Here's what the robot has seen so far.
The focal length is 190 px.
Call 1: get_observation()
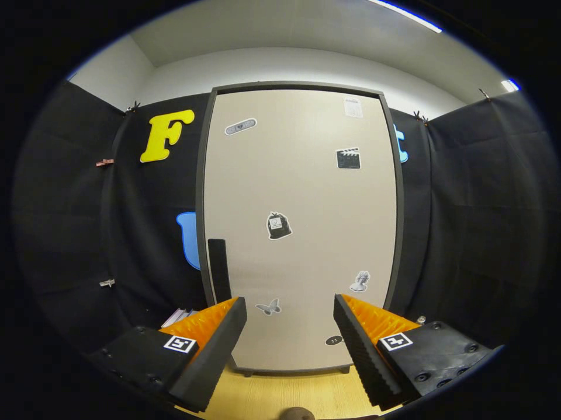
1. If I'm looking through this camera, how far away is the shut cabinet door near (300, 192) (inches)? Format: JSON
{"result_in": 12.9}
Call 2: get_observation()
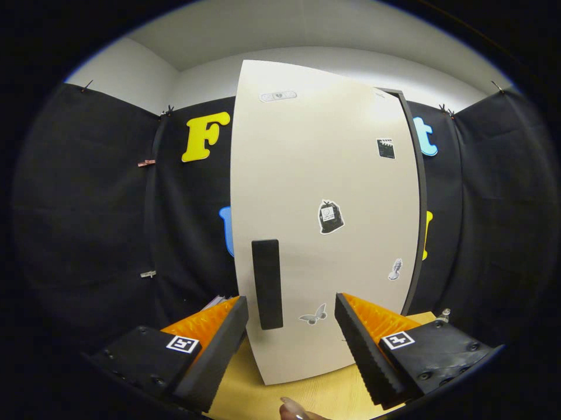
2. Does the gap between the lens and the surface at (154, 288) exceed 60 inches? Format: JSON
{"result": false}
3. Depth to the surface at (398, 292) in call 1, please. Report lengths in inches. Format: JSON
{"result_in": 33.9}
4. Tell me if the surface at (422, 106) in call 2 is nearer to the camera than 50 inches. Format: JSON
{"result": true}
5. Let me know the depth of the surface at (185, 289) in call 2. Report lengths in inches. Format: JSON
{"result_in": 32.8}
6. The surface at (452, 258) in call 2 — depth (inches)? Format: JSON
{"result_in": 27.7}
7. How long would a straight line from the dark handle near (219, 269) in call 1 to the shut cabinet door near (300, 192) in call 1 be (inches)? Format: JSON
{"result_in": 8.7}
